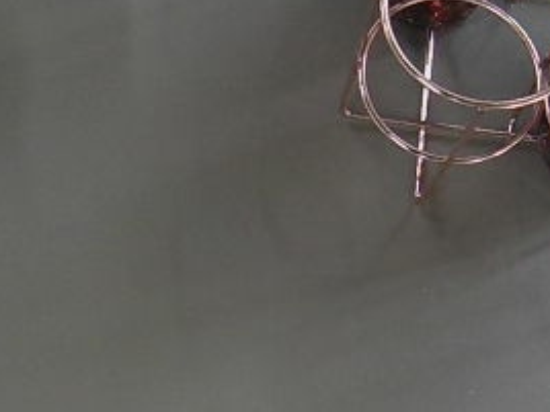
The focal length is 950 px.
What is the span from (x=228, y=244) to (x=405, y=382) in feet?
0.36

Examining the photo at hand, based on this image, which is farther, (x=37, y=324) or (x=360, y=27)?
(x=360, y=27)

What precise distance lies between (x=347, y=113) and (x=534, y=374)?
162 mm

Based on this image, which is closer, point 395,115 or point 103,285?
point 103,285

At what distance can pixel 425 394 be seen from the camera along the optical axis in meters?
0.46

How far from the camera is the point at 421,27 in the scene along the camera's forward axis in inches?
20.59

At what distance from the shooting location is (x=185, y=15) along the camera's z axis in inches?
20.29

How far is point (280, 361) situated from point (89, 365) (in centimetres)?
9.1

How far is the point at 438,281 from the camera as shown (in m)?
0.48

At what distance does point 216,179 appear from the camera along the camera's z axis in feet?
1.59

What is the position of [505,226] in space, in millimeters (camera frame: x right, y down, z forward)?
(117, 11, 489)

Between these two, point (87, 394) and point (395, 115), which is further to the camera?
point (395, 115)

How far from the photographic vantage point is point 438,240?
1.586 feet

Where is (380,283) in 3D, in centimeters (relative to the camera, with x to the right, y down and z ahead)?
(5.2, 3.9, 47.3)

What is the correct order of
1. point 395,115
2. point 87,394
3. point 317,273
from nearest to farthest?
point 87,394
point 317,273
point 395,115

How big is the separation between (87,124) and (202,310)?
114 mm

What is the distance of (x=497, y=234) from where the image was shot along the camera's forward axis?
48.7cm

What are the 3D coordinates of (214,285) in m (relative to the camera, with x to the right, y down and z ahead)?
(-0.030, 0.039, 0.466)

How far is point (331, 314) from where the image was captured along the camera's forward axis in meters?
0.47

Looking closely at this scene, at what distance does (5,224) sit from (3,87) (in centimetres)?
7.4

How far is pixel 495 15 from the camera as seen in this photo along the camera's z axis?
0.53 meters

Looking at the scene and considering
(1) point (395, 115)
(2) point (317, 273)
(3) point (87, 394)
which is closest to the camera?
(3) point (87, 394)

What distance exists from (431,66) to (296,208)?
0.11 m
